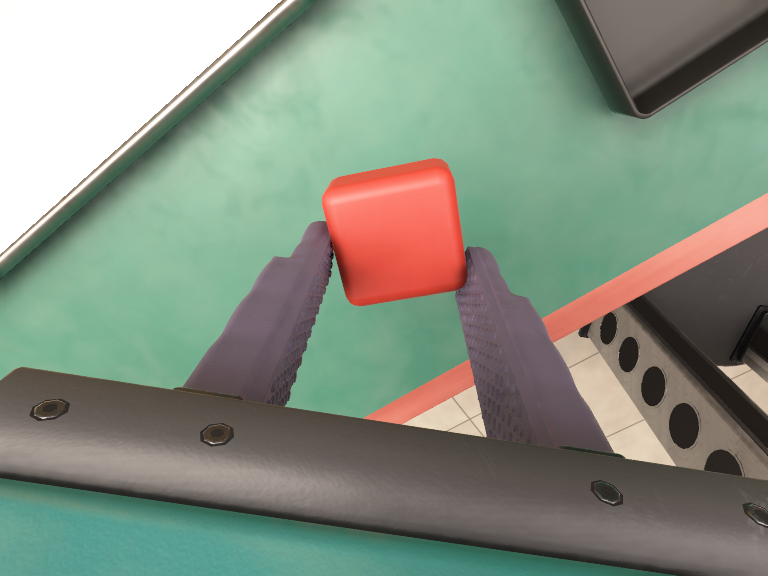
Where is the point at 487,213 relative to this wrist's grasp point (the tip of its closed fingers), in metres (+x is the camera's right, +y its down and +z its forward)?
(0.075, -0.047, 0.171)

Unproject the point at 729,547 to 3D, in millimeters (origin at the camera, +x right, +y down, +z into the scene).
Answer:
(48, 36, 67)

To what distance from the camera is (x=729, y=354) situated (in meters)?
1.085

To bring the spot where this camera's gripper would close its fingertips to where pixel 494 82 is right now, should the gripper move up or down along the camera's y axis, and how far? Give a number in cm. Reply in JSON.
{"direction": "up", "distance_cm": 13.2}

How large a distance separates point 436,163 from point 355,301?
6.2 centimetres

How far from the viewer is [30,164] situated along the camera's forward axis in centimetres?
36.8

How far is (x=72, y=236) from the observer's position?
0.400 metres

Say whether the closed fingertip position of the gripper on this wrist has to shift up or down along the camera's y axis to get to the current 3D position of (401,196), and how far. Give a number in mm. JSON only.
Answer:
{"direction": "up", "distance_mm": 21}

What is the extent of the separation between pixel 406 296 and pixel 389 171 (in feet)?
0.159

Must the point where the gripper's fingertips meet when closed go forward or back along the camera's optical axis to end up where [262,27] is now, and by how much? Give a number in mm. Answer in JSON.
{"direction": "forward", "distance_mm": 92}

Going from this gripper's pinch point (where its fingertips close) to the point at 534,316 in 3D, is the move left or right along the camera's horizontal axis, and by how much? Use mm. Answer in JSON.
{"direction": "right", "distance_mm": 41}

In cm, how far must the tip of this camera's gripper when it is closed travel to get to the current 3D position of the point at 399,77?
19.0

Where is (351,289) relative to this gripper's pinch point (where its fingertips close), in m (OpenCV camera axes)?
(-0.019, 0.012, -0.017)

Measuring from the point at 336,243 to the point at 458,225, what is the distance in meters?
0.046

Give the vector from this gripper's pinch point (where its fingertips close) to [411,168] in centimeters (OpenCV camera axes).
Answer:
(0.4, -3.3, -2.9)

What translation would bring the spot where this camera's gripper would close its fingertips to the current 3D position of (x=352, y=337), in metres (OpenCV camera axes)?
(-0.034, 0.056, 0.223)

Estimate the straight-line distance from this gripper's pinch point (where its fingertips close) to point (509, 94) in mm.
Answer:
202

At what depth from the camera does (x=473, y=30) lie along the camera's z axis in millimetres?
327

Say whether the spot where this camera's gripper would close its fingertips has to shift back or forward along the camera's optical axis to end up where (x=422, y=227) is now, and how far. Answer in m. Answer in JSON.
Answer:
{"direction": "back", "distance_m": 0.029}

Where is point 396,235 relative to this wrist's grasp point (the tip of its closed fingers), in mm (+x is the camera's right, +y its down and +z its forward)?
(-1, -8, -28)
